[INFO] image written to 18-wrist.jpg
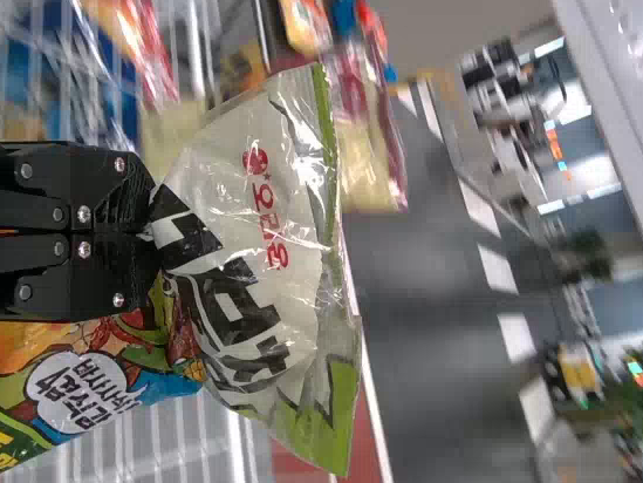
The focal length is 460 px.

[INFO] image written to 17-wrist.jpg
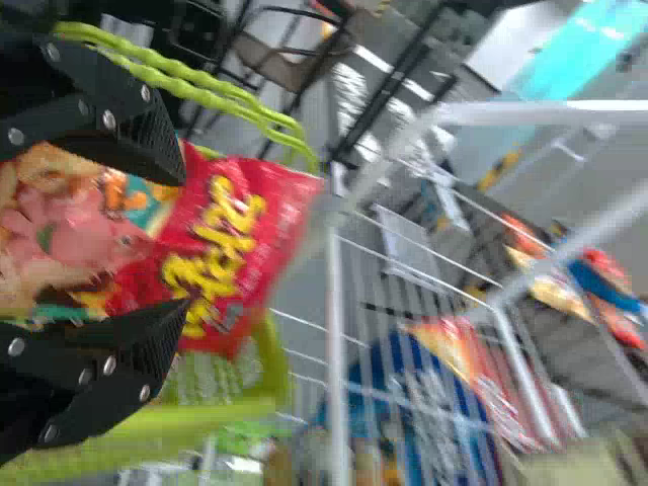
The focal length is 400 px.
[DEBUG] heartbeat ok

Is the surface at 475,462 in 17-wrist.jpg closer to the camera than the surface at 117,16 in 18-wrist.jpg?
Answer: yes
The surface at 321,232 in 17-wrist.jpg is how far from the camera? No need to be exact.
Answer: 42 cm
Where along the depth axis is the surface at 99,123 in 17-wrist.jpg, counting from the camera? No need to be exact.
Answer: 11 cm
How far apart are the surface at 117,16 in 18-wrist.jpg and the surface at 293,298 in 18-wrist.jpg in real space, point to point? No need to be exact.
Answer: 44 cm
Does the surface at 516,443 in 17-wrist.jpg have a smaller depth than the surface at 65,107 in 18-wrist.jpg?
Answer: yes
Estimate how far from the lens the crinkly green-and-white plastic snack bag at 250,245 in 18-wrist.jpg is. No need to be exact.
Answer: 15 cm
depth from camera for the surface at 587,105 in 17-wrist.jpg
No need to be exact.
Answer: 34 cm
